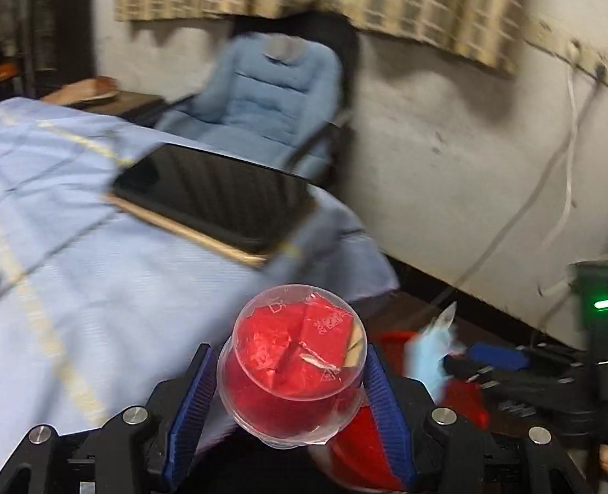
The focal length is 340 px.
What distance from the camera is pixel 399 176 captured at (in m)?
1.01

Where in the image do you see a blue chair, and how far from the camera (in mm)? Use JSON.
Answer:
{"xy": [268, 96], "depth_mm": 934}

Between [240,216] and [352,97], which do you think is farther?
[352,97]

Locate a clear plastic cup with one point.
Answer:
(290,364)

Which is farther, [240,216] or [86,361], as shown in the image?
[240,216]

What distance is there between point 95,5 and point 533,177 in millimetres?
2077

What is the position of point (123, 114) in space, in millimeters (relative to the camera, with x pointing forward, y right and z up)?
(1151, -721, 548)

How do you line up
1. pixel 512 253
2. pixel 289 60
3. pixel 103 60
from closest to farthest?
pixel 289 60, pixel 512 253, pixel 103 60

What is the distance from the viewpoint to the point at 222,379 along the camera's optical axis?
11.1 cm

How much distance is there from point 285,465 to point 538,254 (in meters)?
1.00

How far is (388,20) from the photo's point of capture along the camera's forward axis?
66.4 cm

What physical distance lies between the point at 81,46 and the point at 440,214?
1911mm

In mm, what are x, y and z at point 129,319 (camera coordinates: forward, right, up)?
(166, -97, -39)

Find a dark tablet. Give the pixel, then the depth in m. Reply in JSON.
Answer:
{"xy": [214, 200], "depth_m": 0.227}

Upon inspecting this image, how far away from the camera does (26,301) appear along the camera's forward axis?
0.17 m

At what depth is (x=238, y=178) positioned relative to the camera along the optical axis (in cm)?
24.4

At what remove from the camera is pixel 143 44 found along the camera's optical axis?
119.3 cm

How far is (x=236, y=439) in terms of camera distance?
23.8 centimetres

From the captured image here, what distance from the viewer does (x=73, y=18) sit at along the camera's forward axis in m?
1.14

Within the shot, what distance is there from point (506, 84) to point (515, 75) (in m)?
0.04

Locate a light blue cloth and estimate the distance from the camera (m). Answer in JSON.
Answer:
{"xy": [44, 266], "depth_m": 0.197}
